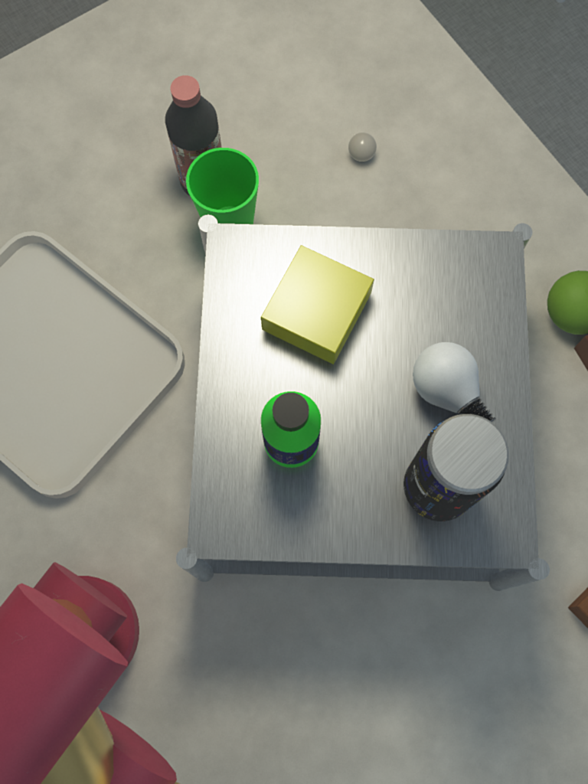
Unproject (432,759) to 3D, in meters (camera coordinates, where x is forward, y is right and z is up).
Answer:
(0.889, 0.141, -0.375)

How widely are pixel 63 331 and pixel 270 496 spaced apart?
1.216 ft

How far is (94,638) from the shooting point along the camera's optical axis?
1.848ft

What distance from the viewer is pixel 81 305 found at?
102.6cm

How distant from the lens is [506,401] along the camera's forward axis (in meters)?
0.823

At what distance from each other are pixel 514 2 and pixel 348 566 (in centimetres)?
181.6

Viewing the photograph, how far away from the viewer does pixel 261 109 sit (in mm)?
1103

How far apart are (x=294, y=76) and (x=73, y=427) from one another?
0.527 metres

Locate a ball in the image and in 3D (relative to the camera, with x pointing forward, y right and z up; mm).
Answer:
(362,146), at (1051, 83, 296)

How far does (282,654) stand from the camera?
0.918 metres

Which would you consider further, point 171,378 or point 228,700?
point 171,378

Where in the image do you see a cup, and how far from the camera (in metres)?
[224, 185], 1.021 metres

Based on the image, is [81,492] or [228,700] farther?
[81,492]

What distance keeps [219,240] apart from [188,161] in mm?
165

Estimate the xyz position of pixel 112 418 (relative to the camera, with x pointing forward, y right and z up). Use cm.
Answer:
(98.7, -20.5, -3.0)

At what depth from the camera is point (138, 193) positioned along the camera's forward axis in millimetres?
1070

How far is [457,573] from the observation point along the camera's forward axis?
0.933m

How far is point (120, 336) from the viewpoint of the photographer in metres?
1.015

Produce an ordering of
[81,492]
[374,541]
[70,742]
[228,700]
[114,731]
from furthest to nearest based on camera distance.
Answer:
[81,492], [228,700], [374,541], [114,731], [70,742]
